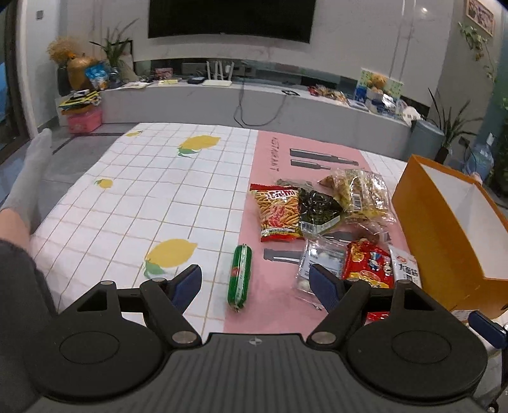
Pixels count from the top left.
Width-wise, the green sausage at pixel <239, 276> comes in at 2.2 cm.
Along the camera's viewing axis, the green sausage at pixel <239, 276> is 25.7 cm out.
